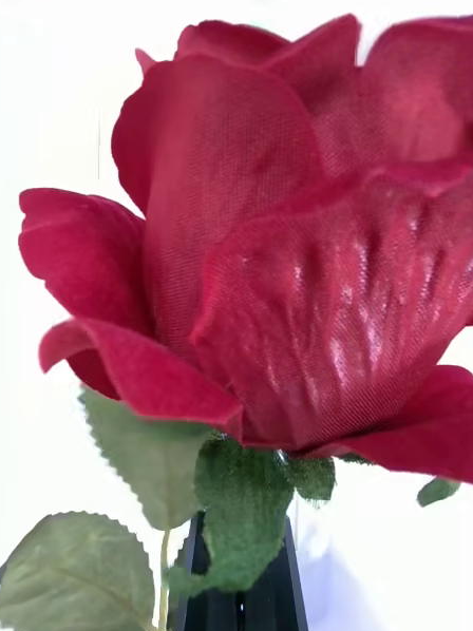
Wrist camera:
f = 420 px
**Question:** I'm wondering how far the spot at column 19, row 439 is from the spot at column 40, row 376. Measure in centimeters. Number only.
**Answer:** 2.7

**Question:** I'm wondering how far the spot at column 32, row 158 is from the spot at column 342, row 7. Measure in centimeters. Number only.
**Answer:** 14.8

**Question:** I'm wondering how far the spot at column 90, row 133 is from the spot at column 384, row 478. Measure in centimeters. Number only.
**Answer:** 21.1

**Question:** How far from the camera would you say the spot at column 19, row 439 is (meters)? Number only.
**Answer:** 0.166

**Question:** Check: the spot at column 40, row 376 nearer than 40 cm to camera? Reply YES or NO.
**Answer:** YES.

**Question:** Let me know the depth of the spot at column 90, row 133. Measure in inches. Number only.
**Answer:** 6.6

